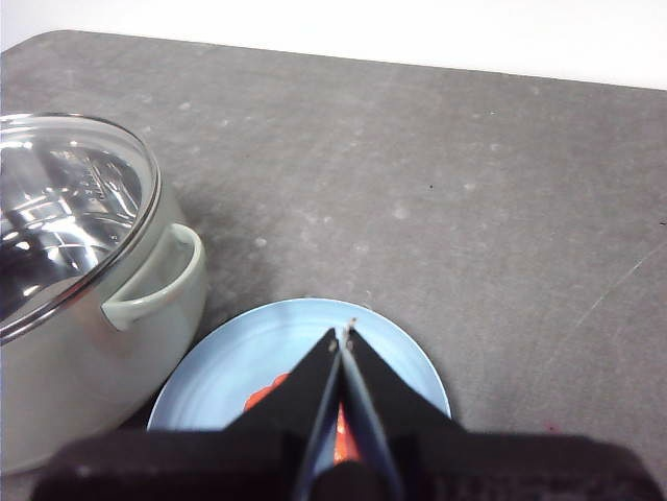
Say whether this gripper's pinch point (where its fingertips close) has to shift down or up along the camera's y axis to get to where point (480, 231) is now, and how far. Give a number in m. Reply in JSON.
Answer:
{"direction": "up", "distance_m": 0.043}

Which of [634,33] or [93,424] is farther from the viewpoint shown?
[634,33]

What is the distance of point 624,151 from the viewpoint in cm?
53.2

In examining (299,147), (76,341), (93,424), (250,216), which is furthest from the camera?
(299,147)

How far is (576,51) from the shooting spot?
63.5 cm

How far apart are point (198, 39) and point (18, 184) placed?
0.53 metres

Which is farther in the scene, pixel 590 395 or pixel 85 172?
pixel 85 172

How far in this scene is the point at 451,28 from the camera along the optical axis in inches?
26.30

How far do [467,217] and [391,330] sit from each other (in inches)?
6.77

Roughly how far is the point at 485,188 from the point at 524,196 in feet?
0.13

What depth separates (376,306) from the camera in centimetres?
40.1

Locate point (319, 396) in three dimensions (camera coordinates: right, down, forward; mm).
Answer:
(-4, 28, 90)

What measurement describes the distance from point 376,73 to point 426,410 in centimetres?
68.2

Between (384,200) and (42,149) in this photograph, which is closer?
(42,149)

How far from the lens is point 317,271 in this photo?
0.43m

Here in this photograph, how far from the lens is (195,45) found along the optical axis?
2.639 ft

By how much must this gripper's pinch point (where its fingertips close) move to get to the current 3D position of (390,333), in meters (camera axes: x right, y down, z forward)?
(0.037, 0.038, 0.224)

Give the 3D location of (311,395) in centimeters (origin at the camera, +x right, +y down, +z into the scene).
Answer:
(-0.6, 2.8, 9.0)

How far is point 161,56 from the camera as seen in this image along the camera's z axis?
0.78 metres

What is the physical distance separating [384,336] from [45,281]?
305mm

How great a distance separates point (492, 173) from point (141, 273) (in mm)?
383

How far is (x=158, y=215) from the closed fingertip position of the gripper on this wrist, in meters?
0.21

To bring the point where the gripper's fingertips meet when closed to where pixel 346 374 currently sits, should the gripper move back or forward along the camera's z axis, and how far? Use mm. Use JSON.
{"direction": "back", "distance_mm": 24}

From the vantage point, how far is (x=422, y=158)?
1.789ft

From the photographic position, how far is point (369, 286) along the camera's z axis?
41.7 cm

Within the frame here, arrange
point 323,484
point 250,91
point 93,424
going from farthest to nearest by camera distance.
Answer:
point 250,91, point 93,424, point 323,484

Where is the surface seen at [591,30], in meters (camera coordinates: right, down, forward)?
(0.324, -0.283, 0.612)
